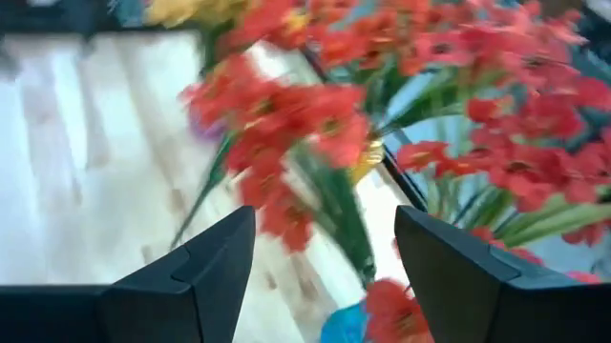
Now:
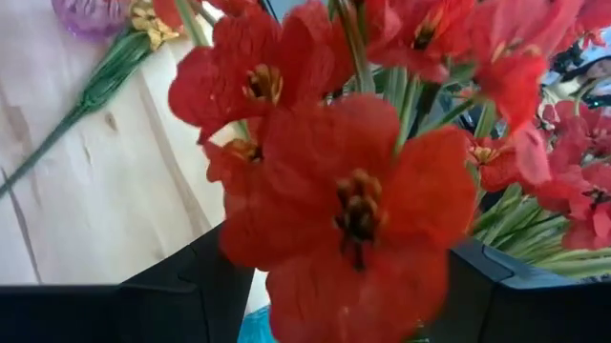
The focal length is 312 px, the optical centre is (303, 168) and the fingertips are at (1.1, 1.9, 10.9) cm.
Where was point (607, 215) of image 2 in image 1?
[525, 178]
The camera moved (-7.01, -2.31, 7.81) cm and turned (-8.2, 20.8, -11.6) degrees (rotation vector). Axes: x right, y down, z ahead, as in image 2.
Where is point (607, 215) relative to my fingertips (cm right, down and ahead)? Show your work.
Match in image 1: (525, 178)
Lens distortion: small
Corrected for the turn = (525, 178) rotated by (8.2, -20.8, 11.6) degrees = (384, 162)
Disparity in x = 384 − 607 = -223 px
Pixels from centre = 384 − 303 = 81 px
Depth = (focal length × move right − pixels from centre × move ahead) ÷ disparity = (312 × (-7.01) − 81 × 7.81) ÷ (-223) = (-2187.12 − 632.61) ÷ (-223) = -2819.73 ÷ (-223) = 12.6 cm
Right of the camera ≈ 12.5 cm
Down from the camera ≈ 1.9 cm
From the fingertips = (right, down, depth) − fingertips = (12.5, 1.9, 12.6) − (1.1, 1.9, 10.9) = (11.4, 0.0, 1.7) cm
Between the fingers? no
